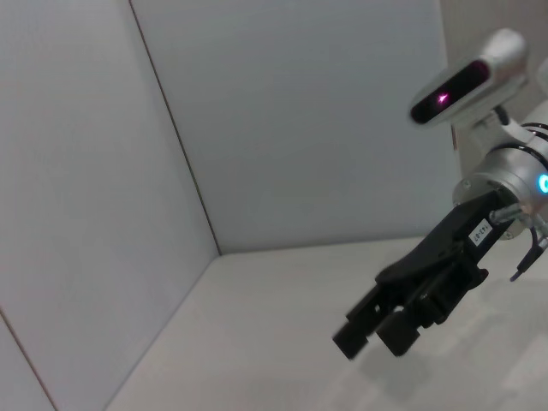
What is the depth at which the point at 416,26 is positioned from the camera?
62.9 centimetres

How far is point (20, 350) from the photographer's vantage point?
49.0 cm

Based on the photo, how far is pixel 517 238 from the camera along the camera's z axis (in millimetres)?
682

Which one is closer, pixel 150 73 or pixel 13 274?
pixel 13 274

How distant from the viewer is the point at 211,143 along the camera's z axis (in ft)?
2.522

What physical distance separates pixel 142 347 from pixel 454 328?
37.4cm

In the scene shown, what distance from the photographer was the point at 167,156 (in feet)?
2.458

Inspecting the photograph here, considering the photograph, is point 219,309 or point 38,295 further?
point 219,309

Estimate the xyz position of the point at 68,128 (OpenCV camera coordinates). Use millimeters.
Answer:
(-217, -87, 573)

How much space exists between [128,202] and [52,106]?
0.153 metres

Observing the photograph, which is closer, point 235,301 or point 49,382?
point 49,382

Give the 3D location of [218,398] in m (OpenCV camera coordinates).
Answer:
(-0.054, 0.207, 0.567)

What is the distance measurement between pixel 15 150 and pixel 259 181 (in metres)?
0.360

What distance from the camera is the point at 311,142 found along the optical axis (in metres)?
0.731

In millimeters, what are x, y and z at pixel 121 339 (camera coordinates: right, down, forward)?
(-175, 157, 624)

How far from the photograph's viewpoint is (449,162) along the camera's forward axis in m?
0.697

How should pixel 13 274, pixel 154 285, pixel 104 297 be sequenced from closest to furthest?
pixel 13 274 < pixel 104 297 < pixel 154 285

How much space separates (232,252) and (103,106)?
0.332 metres

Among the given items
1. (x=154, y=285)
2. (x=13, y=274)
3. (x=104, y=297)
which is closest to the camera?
(x=13, y=274)

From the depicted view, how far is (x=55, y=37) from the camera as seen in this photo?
22.32 inches

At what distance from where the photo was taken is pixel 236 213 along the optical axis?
820 mm

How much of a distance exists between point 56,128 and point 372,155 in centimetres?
40.1

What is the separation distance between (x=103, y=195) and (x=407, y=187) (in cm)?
40.3
